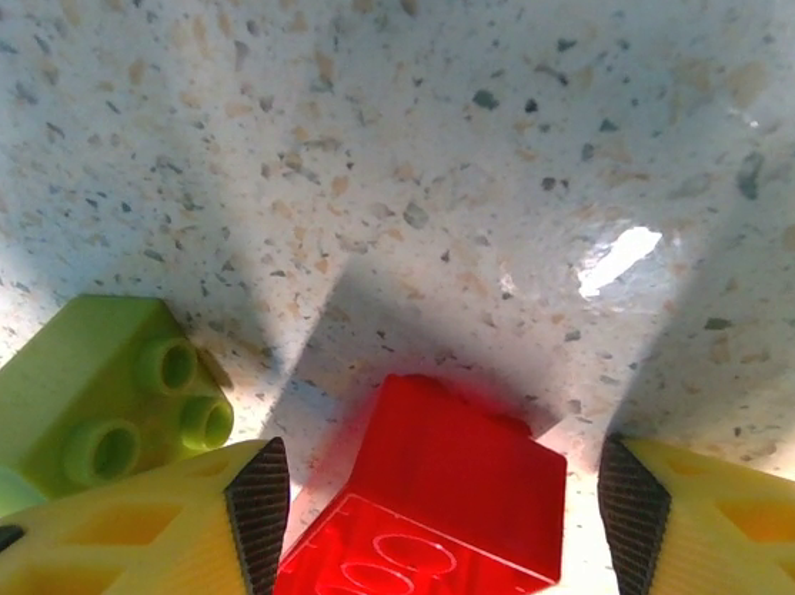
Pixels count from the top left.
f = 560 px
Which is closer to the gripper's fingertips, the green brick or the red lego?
the red lego
